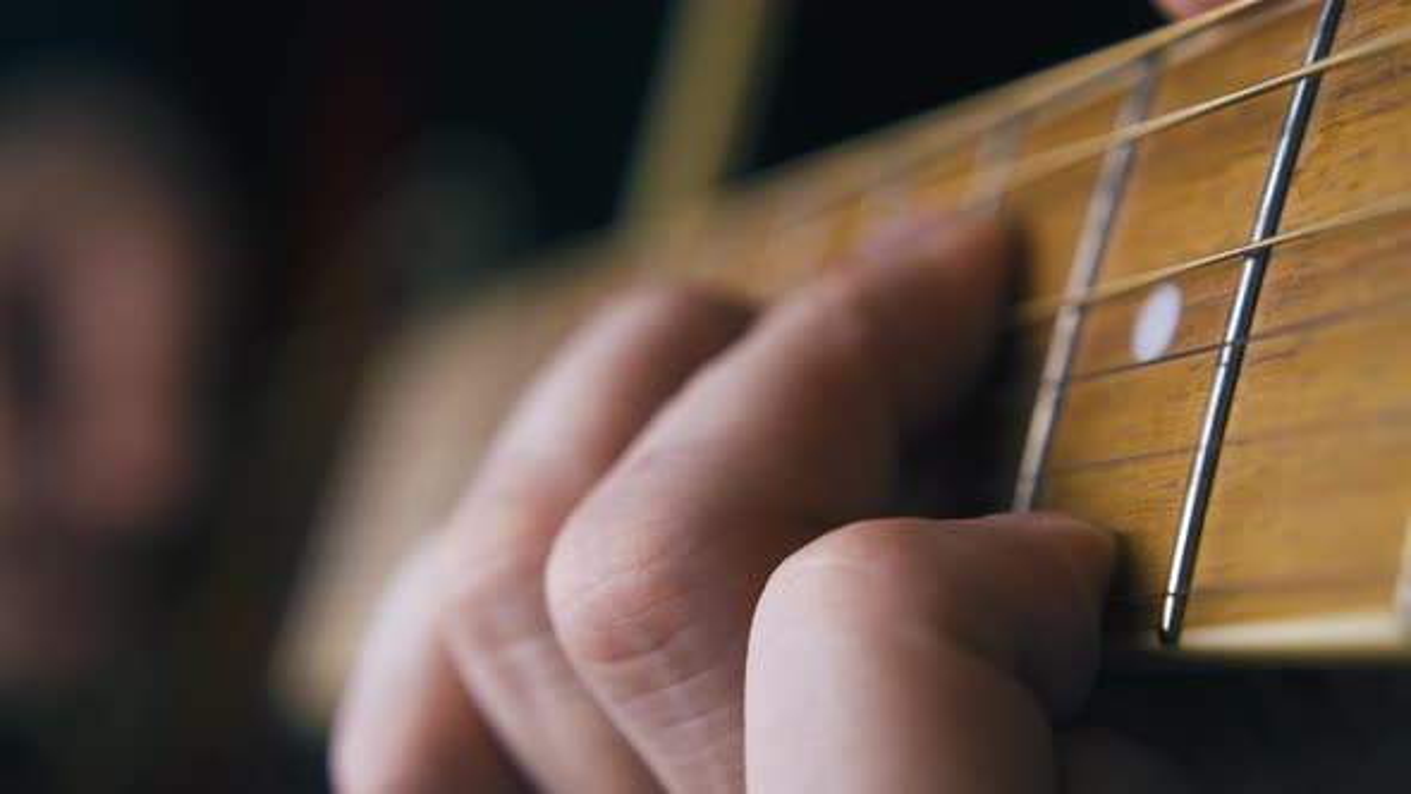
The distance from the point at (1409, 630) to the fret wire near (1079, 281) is 54 mm.
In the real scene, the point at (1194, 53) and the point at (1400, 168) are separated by 31 mm, point to point.
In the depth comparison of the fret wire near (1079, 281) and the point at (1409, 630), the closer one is the point at (1409, 630).
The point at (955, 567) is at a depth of 135 mm.
